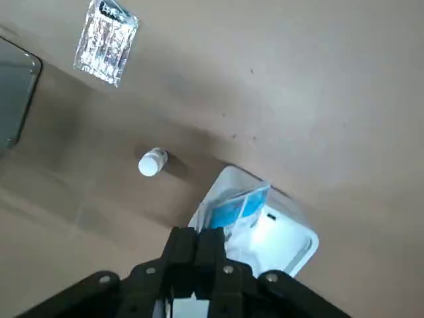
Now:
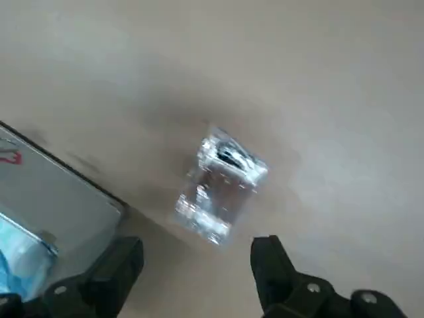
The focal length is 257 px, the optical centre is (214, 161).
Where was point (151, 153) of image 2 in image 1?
[51, 13]
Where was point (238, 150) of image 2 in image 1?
[115, 6]
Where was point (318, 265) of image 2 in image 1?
[181, 92]
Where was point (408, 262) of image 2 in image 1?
[239, 84]
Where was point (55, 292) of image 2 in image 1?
on the gripper
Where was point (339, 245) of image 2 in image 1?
[194, 75]
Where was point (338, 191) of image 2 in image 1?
[188, 33]
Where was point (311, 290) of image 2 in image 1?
on the gripper
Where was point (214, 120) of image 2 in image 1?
out of view
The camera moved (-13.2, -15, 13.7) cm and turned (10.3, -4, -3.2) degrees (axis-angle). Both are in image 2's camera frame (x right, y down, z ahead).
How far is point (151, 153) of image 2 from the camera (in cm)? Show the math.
Match in image 1: (51, 13)
Lens distortion: small
With the camera's turn undone = (51, 13) rotated by (-10.3, 4, 3.2) degrees = (93, 66)
Parallax in y = 66 - 153 = -87 px
Pixels from centre = 66 - 161 = -95 px
Depth = (focal length · move down - pixels from centre · move ahead) / parallax = (257 · (-15) - (-95) · 13.7) / (-87) = (-3855 - (-1301.5)) / (-87) = -2553.5 / (-87) = 29.4 cm
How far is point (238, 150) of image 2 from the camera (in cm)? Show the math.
Match in image 1: (115, 6)
Lens distortion: small
With the camera's turn undone = (115, 6) rotated by (-10.3, 4, 3.2) degrees = (149, 62)
Parallax in x = 149 - 238 = -89 px
Pixels from centre = 149 - 214 = -65 px
Depth = (focal length · move right - pixels from centre · move ahead) / parallax = (257 · (-13.2) - (-65) · 13.7) / (-89) = (-3392.4 - (-890.5)) / (-89) = -2501.9 / (-89) = 28.1 cm
